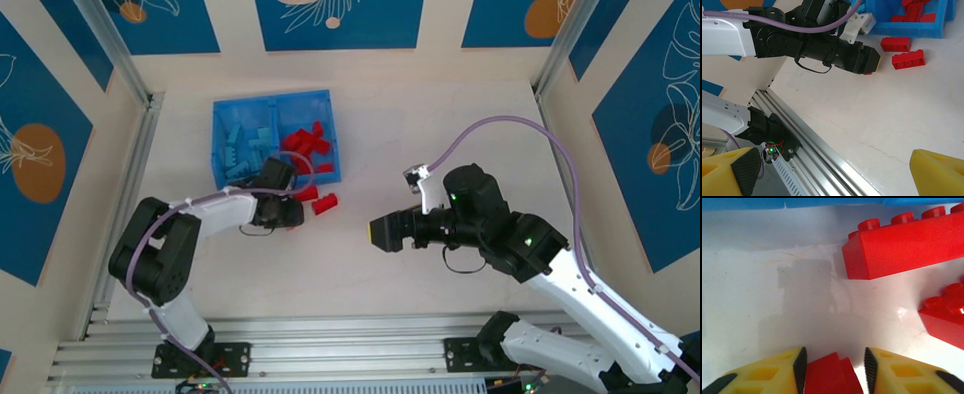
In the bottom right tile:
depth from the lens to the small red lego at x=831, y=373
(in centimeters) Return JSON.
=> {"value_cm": 7.6}
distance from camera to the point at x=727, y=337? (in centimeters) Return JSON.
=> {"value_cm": 8.6}
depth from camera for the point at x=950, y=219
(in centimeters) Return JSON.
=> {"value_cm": 6.8}
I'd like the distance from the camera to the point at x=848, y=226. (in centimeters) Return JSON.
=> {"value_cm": 9.0}
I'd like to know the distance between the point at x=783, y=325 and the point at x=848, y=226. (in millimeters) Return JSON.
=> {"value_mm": 67}
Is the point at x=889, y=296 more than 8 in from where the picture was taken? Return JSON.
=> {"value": false}
